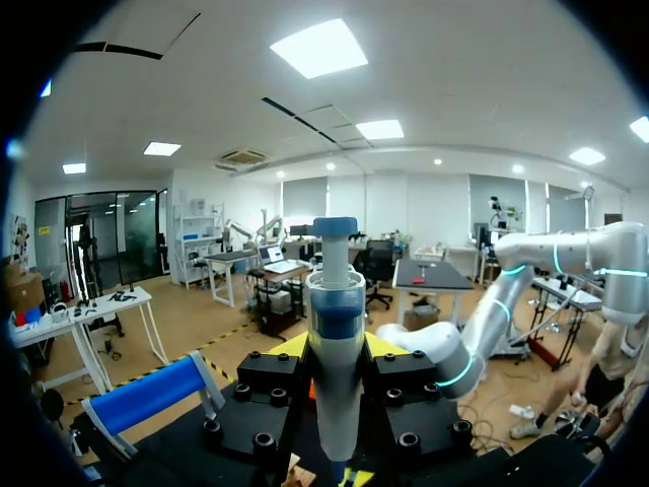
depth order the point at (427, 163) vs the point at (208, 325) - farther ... point at (427, 163)
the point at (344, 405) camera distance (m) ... 0.1
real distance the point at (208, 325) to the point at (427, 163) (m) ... 4.9
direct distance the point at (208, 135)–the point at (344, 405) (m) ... 3.5
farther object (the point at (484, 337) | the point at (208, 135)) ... point at (208, 135)
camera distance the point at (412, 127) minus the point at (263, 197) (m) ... -3.3
